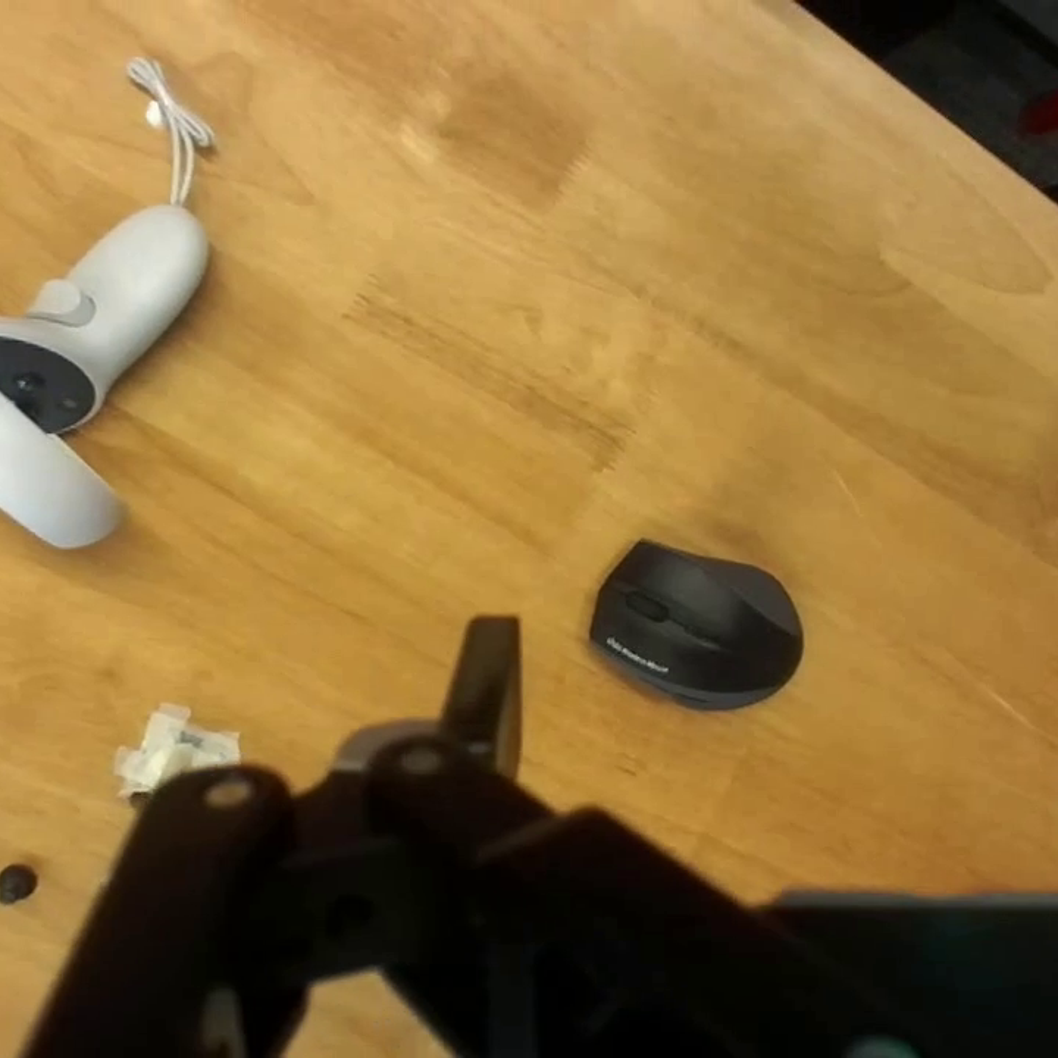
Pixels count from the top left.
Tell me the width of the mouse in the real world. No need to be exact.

Approximately 7 cm

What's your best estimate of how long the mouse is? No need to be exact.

Approximately 10 cm

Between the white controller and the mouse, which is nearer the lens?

The white controller

